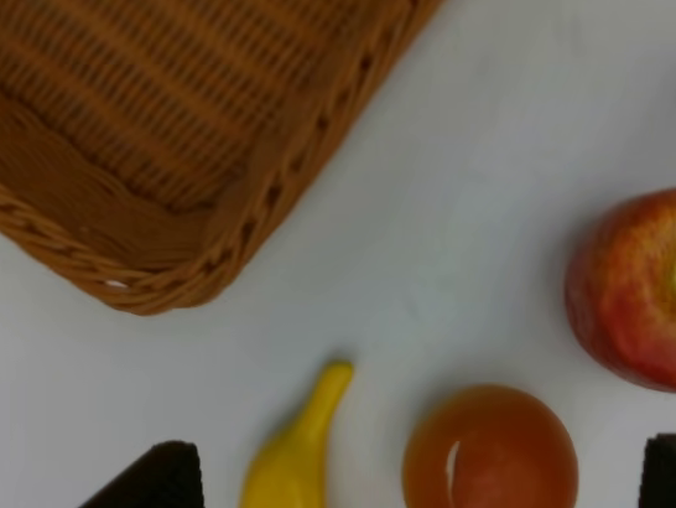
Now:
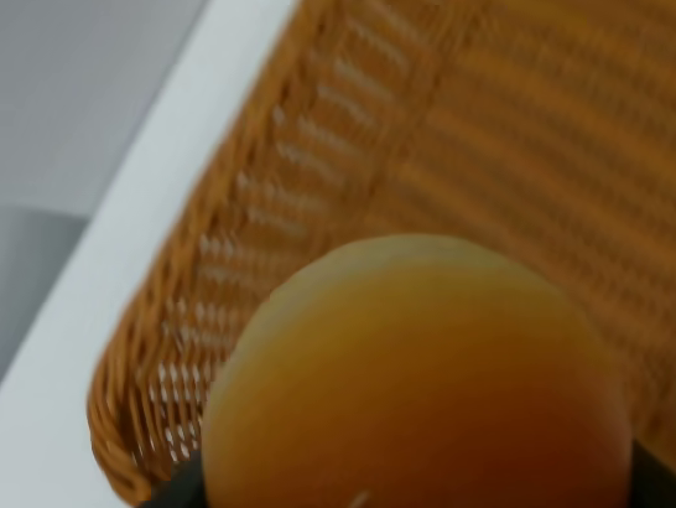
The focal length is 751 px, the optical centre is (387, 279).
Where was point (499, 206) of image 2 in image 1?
out of view
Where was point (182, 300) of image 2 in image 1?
out of view
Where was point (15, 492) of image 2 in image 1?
out of view
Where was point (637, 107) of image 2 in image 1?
out of view
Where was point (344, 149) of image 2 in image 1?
out of view
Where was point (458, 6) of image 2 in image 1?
out of view
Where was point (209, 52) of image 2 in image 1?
out of view
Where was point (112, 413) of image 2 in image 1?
out of view
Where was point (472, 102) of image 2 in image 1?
out of view
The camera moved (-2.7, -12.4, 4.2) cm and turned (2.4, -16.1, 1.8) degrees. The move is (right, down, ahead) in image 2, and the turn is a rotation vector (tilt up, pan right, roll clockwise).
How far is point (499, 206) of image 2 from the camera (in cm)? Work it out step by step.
Same point in image 1: out of view, so can't triangulate
Depth: about 27.4 cm
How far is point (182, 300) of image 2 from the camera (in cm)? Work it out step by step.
Same point in image 1: out of view, so can't triangulate
Depth: about 26.4 cm
